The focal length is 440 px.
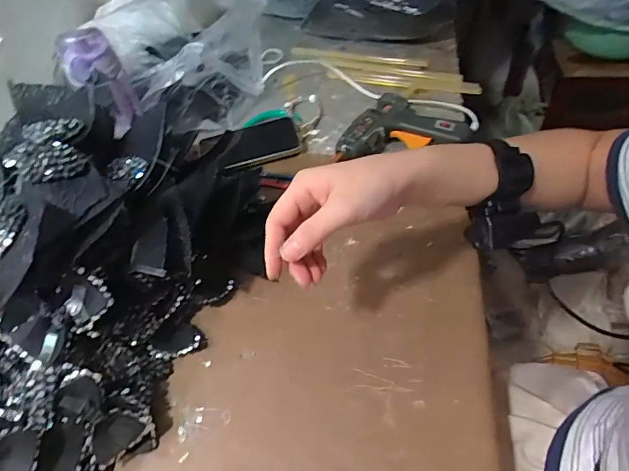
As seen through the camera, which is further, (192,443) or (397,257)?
(397,257)

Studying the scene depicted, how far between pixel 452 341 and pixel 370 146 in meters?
0.30

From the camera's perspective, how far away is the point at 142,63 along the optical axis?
0.64 meters

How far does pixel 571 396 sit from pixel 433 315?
0.20 metres

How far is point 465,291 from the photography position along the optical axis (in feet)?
1.71

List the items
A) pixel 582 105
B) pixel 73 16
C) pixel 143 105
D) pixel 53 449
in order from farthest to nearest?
pixel 582 105 → pixel 73 16 → pixel 143 105 → pixel 53 449

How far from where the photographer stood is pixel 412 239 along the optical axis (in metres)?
0.57

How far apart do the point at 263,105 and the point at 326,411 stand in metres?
0.55

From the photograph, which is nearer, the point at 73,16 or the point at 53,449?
the point at 53,449

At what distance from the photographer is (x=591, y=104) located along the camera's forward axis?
1223 mm

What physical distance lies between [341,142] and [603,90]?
0.93m

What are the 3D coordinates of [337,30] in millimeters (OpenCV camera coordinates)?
(46, -409, 883)

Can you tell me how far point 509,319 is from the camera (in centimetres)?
119.3

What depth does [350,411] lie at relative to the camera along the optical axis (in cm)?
44.6

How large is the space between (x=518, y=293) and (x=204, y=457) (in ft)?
3.34

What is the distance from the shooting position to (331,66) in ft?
2.71

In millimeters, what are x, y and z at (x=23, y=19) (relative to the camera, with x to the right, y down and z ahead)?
(-603, -448, 917)

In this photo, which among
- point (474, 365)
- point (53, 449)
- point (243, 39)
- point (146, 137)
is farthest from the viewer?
point (243, 39)

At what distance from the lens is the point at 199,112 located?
2.396ft

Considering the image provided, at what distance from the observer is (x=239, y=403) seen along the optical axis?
458 millimetres

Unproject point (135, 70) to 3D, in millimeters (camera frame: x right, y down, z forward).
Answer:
(-259, -239, 641)

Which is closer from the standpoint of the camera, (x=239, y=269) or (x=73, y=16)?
(x=239, y=269)

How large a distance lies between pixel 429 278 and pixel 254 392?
24.2cm
